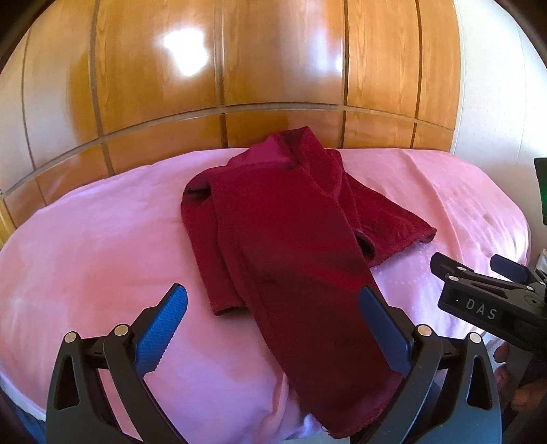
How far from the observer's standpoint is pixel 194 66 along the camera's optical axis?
403 mm

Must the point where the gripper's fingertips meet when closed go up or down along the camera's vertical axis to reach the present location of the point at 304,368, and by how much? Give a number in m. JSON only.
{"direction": "down", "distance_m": 0.071}

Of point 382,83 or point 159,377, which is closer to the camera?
point 159,377

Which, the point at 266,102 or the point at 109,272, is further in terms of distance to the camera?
the point at 266,102

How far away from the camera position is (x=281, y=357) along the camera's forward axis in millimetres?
137

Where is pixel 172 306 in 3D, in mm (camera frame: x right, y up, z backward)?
(-48, -38, -87)

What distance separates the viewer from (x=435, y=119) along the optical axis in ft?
2.23

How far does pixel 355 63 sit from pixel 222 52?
436mm

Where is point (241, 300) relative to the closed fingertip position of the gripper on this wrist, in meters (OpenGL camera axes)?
(-0.027, -0.032, -0.049)

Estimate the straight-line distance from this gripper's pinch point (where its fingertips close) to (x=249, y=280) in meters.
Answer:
0.06

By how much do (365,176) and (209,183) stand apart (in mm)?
353

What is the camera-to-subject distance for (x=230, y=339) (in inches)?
6.74

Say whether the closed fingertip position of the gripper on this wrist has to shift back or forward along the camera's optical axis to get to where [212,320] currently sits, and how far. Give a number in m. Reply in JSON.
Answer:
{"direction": "forward", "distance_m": 0.056}

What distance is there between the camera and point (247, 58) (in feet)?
1.42

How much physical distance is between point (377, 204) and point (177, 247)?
0.32 meters

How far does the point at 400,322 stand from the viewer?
0.07 metres

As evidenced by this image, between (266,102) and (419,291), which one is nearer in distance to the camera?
(419,291)

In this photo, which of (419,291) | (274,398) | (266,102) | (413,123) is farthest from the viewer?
(413,123)

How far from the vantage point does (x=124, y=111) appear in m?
0.41

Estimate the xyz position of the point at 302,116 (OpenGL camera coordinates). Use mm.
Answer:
(94, 348, -598)

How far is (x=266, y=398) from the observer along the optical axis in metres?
0.13

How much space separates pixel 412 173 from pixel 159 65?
0.75 meters

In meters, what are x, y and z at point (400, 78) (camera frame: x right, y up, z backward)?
(0.505, 0.583, -0.557)

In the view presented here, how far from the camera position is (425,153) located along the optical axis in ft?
2.10

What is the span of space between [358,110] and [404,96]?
256mm

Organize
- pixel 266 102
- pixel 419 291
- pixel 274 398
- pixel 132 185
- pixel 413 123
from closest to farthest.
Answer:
pixel 274 398
pixel 419 291
pixel 132 185
pixel 266 102
pixel 413 123
